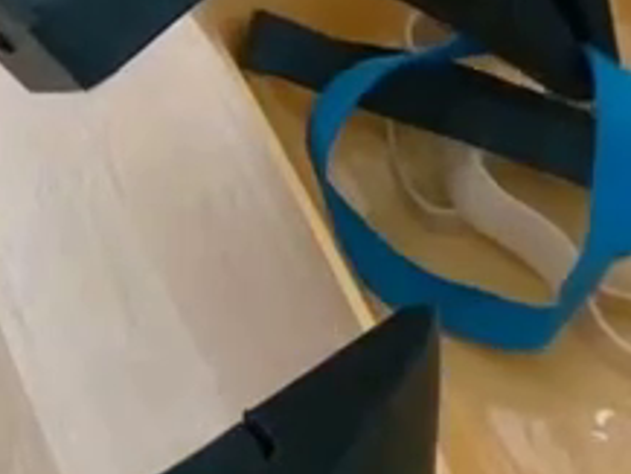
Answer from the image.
Can you tell if the surface at (175, 167) is closer to the camera than the surface at (492, 129)? Return a boolean.

False

What's the z-distance of the surface at (143, 164) from the camera (centimeters)? Digits only.

31.4

Need depth of the surface at (7, 388) from the camera. [centimeters] Digits only.

28.8

Quick sanity check: the surface at (431, 68) more than 10 centimeters out from the camera? Return a boolean.

True

